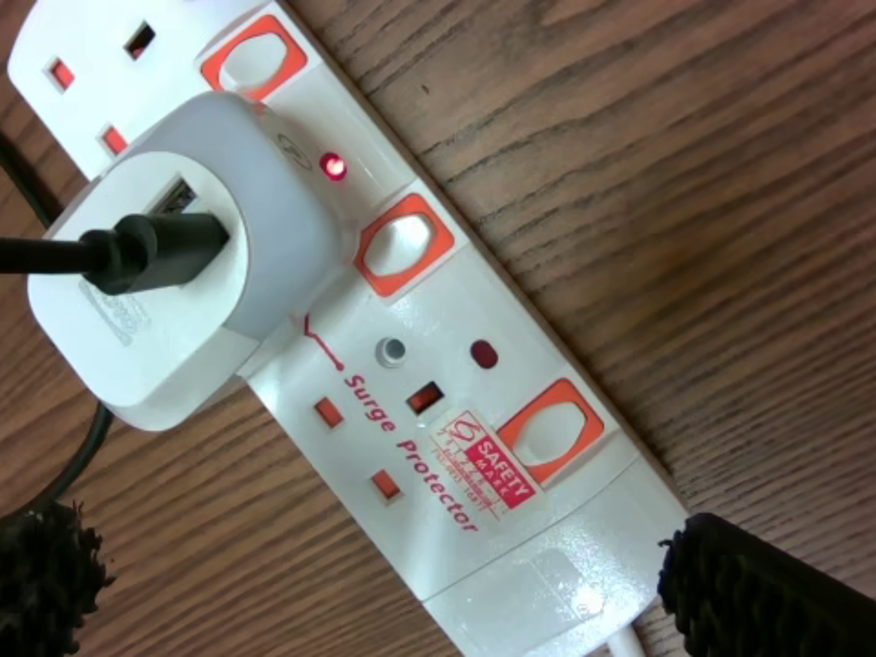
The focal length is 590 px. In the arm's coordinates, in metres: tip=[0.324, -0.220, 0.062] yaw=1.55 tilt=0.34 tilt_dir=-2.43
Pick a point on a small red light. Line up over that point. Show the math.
Small red light: pixel (333, 163)
Going straight down, the gripper lands at: (438, 443)
Error right in the picture: about -0.025 m
Error up in the picture: about 0.063 m
Picture right, in the arm's axes = (cos(yaw), sin(yaw)) = (cos(1.55), sin(1.55)) = (0.021, 1.000)
Picture up, in the arm's axes = (-sin(yaw), cos(yaw)) = (-1.000, 0.021)
Move = error right * picture right + error up * picture up = -0.025 * (0.021, 1.000) + 0.063 * (-1.000, 0.021) = (-0.064, -0.024) m
Target = tip + move = (0.324, -0.220) + (-0.064, -0.024) = (0.260, -0.244) m
Distance to move = sqrt((-0.064)^2 + (-0.024)^2) = 0.068 m
Lined up before moving (within 0.02 m)? 0.068 >= 0.02, so no
